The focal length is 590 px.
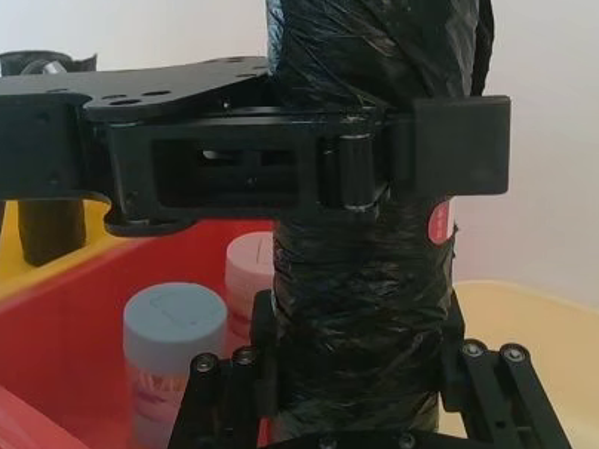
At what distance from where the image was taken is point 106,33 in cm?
54.3

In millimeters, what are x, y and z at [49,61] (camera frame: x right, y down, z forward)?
(-164, -108, 383)

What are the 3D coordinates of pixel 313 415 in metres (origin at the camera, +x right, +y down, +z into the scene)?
(0.004, 0.048, 0.152)

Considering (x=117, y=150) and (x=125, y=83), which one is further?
(x=125, y=83)

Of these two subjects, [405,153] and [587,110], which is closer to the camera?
[405,153]

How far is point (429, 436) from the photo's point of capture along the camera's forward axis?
0.387ft

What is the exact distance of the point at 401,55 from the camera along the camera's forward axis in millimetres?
114

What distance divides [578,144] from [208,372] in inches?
11.87

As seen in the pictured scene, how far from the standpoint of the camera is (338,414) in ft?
0.49

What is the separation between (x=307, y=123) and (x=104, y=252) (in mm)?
273

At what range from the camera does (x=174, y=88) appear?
0.394ft

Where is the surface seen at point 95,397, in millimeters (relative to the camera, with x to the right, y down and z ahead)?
(-115, 98, 343)

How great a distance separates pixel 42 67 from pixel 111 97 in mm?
298

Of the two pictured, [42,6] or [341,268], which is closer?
[341,268]

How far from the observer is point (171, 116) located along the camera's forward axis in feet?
0.36

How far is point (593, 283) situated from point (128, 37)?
0.44m

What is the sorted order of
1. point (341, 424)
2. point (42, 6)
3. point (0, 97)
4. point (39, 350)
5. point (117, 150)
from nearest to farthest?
point (117, 150)
point (0, 97)
point (341, 424)
point (39, 350)
point (42, 6)

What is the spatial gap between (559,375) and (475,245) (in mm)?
106

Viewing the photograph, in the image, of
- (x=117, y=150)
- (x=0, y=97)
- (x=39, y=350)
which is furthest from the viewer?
(x=39, y=350)

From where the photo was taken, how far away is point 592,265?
37.8 centimetres

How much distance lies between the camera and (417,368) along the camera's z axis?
149 mm

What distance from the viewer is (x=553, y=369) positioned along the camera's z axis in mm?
347

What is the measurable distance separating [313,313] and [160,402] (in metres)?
0.16
